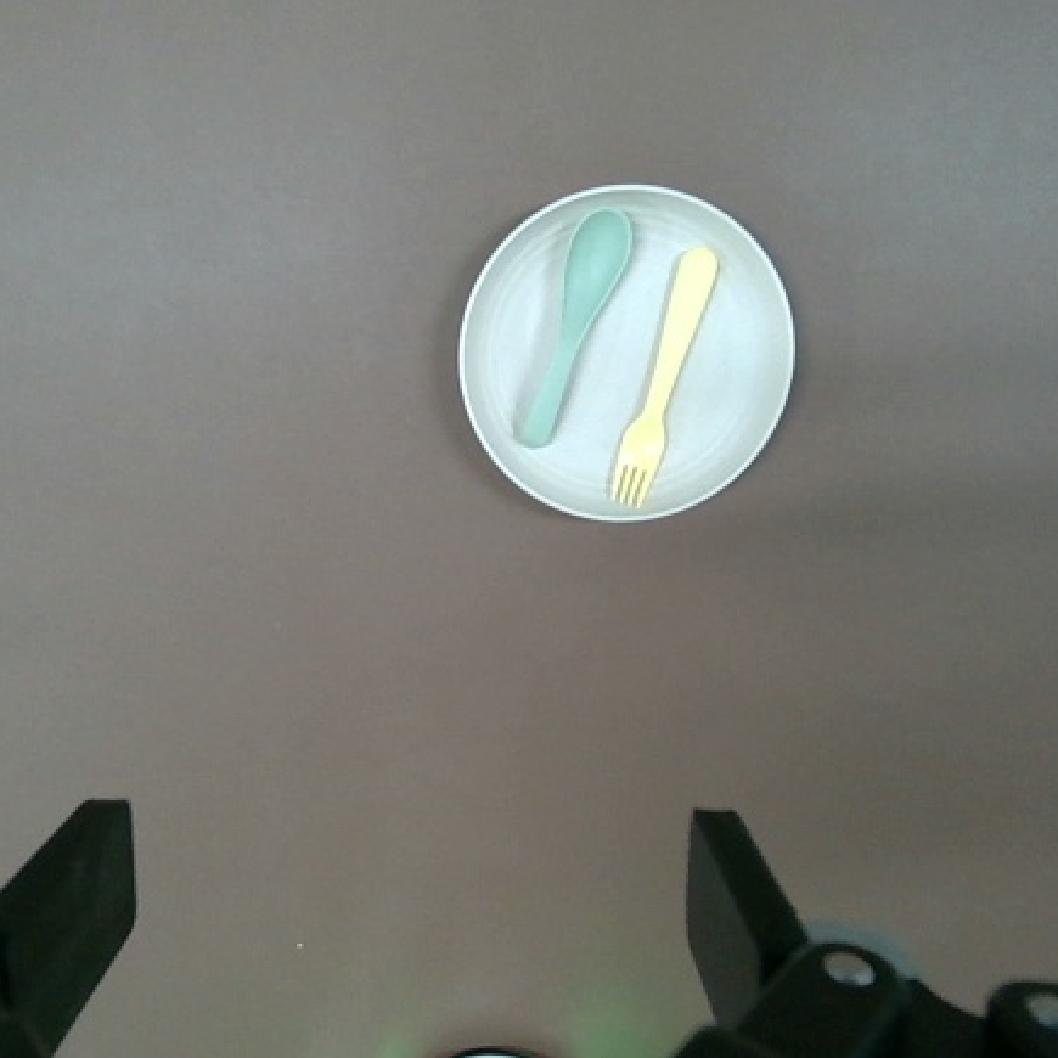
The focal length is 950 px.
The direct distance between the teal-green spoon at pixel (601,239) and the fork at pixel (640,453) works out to 5.2 inches.
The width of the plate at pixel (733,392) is 7.9 inches.
